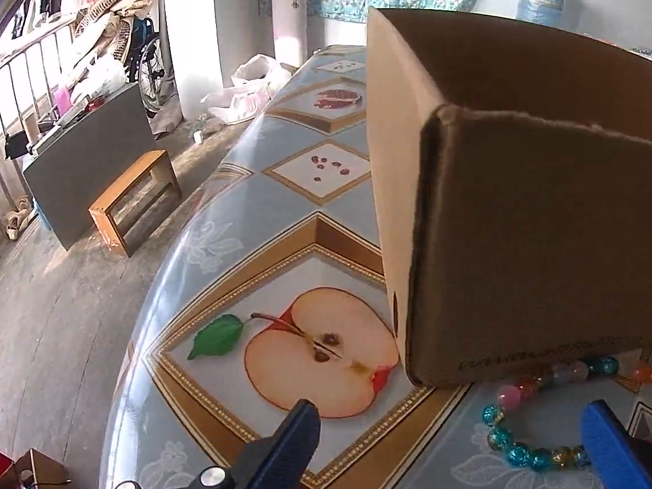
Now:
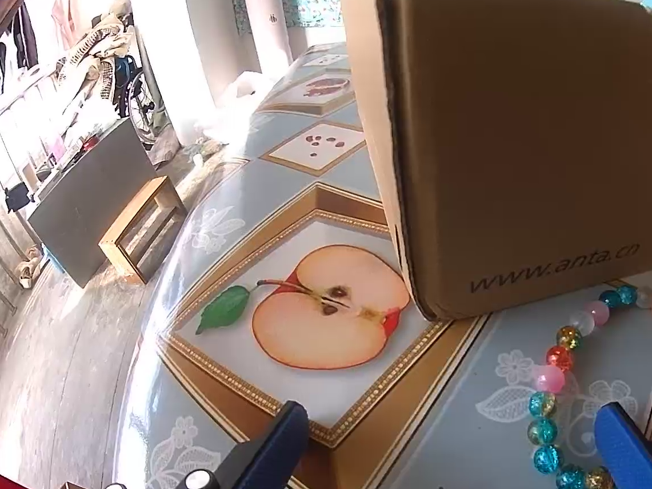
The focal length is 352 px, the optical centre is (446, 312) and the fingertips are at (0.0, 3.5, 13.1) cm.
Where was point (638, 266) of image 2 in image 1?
[616, 348]
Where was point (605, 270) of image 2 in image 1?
[584, 353]
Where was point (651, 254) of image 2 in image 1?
[630, 341]
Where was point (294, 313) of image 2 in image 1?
[286, 354]
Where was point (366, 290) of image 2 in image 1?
[358, 342]
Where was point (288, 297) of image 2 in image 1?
[281, 335]
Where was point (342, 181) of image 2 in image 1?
[343, 216]
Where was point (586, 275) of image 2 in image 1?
[565, 357]
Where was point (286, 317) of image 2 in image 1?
[278, 356]
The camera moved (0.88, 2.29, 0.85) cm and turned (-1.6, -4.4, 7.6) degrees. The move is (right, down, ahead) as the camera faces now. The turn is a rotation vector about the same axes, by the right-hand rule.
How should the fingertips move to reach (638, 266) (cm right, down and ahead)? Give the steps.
Match in image 1: (616, 348)
Lens distortion: too large to triangulate
Estimated depth ≈ 14.5 cm
Right of the camera ≈ 8.9 cm
Down from the camera ≈ -2.2 cm
From the fingertips = (right, down, depth) − fingertips = (8.9, -2.2, 14.5) − (0.0, 3.5, 13.1) = (8.9, -5.7, 1.4) cm
Would the fingertips close on that exact spot? no
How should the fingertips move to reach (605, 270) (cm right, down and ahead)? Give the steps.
Match in image 1: (584, 353)
Lens distortion: too large to triangulate
Estimated depth ≈ 13.9 cm
Right of the camera ≈ 6.8 cm
Down from the camera ≈ -1.8 cm
From the fingertips = (right, down, depth) − fingertips = (6.8, -1.8, 13.9) − (0.0, 3.5, 13.1) = (6.8, -5.3, 0.8) cm
Would the fingertips close on that exact spot? no
